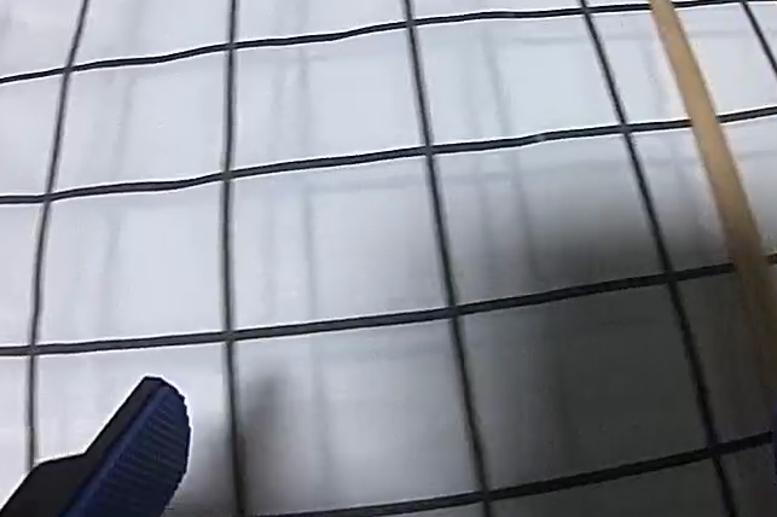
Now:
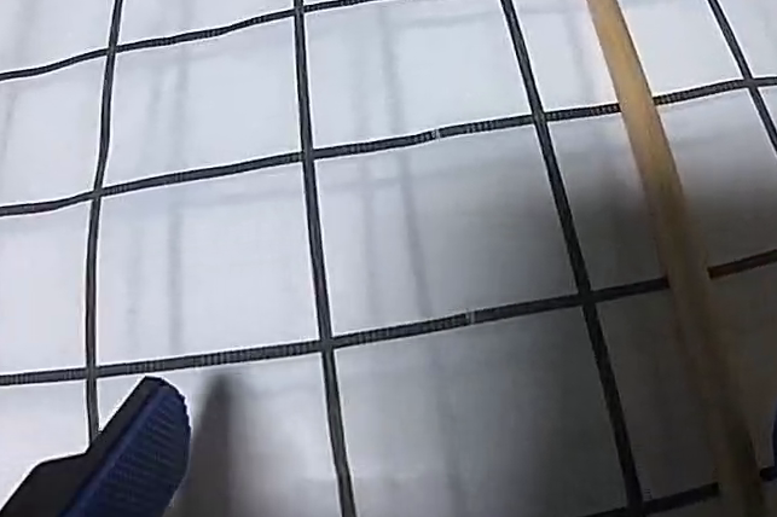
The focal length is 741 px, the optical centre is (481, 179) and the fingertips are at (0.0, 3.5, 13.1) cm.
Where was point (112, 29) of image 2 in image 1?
[230, 27]
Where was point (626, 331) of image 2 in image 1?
[703, 304]
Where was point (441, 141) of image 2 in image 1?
[544, 144]
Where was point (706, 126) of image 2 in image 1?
[760, 142]
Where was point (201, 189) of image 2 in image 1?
[330, 175]
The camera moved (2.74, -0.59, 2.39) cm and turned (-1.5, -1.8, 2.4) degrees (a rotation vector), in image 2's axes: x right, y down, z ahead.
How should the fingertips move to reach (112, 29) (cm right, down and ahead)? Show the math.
Match in image 1: (230, 27)
Lens distortion: too large to triangulate
Depth ≈ 16.2 cm
Right of the camera ≈ -9.0 cm
Down from the camera ≈ -3.7 cm
Offset = (right, down, depth) - fingertips = (-9.0, -3.7, 16.2) - (0.0, 3.5, 13.1) = (-9.0, -7.2, 3.1) cm
Between the fingers? no
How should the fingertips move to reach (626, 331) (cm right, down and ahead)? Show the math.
Match in image 1: (703, 304)
Lens distortion: small
Without the rotation = (703, 304) rotated by (1.5, 1.8, -2.4) degrees = (732, 275)
Disparity in x = 732 - 626 = 106 px
Pixels from centre = 732 - 481 = 251 px
Depth = (focal length * move right - pixels from centre * move ahead) / disparity = (741 * 2.74 - 251 * 2.39) / 106 = (2030.34 - 599.89) / 106 = 1430.45 / 106 = 13.5 cm
Right of the camera = (x - centre x) * depth / focal length = (626 - 481) * 13.5 / 741 = 2.6 cm
Down from the camera = (y - centre y) * depth / focal length = (331 - 179) * 13.5 / 741 = 2.8 cm
Offset = (right, down, depth) - fingertips = (2.6, 2.8, 13.5) - (0.0, 3.5, 13.1) = (2.6, -0.7, 0.4) cm
Between the fingers? maybe
